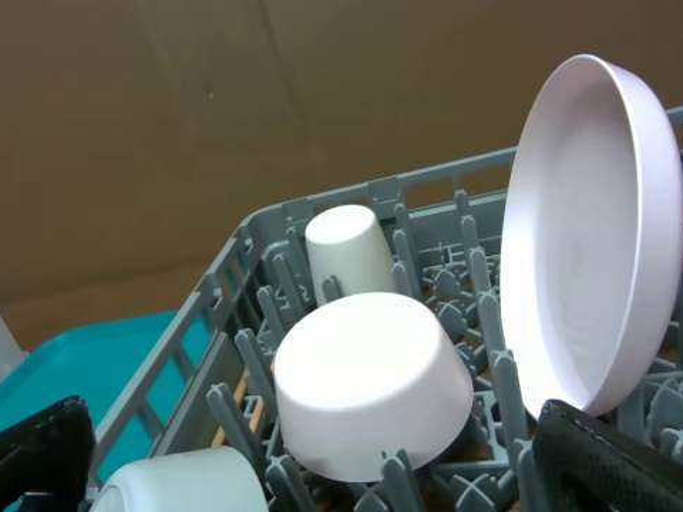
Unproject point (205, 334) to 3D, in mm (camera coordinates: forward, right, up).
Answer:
(376, -113, -65)

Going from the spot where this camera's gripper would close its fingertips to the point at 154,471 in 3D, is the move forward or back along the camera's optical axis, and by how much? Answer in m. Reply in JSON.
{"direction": "forward", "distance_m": 0.096}

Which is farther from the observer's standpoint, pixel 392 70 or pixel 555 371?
pixel 392 70

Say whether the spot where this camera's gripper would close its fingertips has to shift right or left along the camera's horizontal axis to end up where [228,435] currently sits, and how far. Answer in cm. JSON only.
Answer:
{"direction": "left", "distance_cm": 6.2}

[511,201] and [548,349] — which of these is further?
[511,201]

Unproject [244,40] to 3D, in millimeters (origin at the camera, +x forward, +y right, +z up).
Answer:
(535, -115, 254)

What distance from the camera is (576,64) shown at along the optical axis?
0.751ft

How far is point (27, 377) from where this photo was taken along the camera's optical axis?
1.708ft

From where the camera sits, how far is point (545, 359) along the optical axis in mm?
288

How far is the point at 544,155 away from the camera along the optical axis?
0.30 metres

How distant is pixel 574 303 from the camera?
10.86 inches

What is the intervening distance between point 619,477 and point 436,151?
53.0 cm

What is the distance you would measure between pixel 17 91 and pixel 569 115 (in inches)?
26.84

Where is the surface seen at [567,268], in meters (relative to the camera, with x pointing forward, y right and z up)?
(0.285, 0.135, -0.007)

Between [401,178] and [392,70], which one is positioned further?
[392,70]

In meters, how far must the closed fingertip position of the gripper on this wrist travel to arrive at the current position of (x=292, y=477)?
0.14

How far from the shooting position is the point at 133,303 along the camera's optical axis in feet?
2.08

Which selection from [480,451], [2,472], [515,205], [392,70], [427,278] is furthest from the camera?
[392,70]

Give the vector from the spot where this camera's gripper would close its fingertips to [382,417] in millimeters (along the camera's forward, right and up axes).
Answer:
(132, 26, -44)

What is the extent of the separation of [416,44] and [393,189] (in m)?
0.18

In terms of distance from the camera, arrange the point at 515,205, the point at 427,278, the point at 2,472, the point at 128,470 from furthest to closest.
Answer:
the point at 427,278 > the point at 515,205 > the point at 128,470 > the point at 2,472

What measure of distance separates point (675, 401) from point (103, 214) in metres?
0.70

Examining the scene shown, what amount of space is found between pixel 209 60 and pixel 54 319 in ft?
1.48

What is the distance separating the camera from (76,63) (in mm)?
572

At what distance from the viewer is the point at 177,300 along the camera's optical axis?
60.3 cm

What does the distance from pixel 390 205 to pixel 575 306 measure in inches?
8.87

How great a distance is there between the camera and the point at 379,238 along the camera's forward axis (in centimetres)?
35.0
